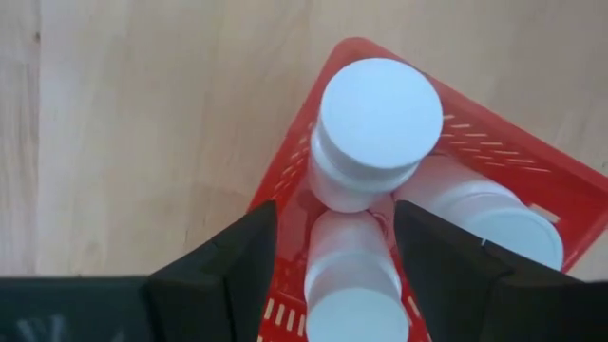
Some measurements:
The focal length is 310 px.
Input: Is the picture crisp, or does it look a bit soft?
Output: It looks a bit soft, with fine details blurred.
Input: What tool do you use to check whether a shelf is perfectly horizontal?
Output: A spirit level
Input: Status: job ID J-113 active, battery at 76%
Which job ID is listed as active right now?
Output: J-113
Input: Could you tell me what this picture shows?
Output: A dark gripper is positioned over a red plastic basket holding white capped bottles on a pale wooden surface.
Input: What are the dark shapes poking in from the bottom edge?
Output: The gripper's fingers
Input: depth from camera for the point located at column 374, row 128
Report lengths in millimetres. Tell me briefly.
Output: Around 83 mm.
